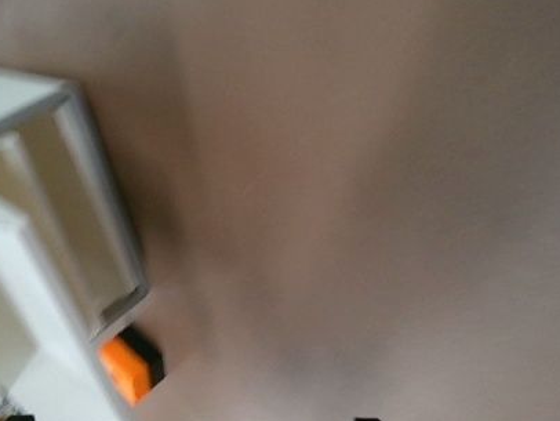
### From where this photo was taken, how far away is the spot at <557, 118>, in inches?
10.0 in

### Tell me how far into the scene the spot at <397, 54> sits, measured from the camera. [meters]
0.290 m

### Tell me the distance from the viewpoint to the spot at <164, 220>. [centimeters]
55.0 cm

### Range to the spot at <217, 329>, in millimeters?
596 mm

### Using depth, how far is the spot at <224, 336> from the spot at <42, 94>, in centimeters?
31.6 cm

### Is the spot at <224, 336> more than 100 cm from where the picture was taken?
no

